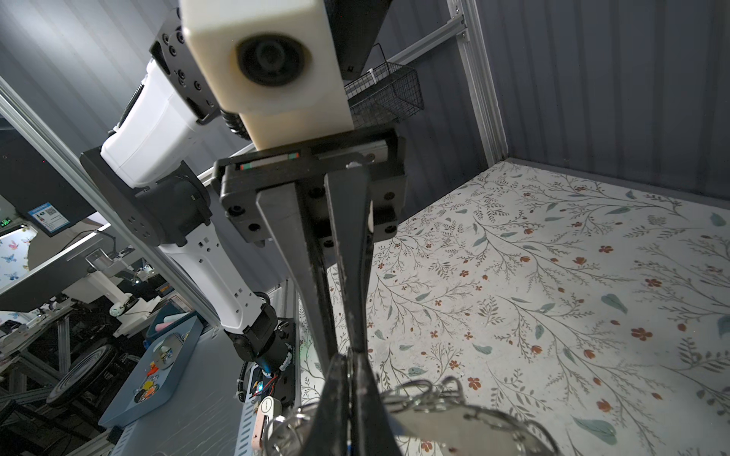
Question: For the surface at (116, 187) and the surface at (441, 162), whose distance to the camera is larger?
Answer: The surface at (441, 162)

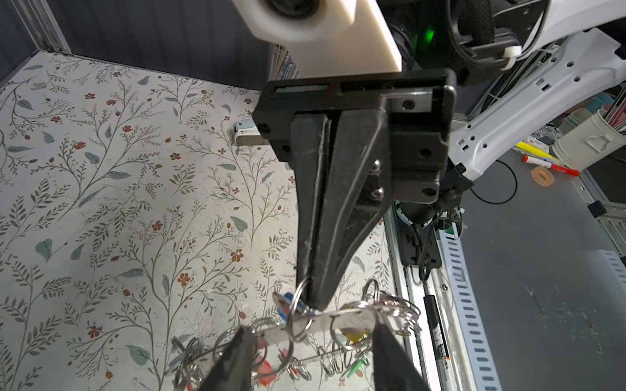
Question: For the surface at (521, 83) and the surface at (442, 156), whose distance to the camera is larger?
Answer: The surface at (521, 83)

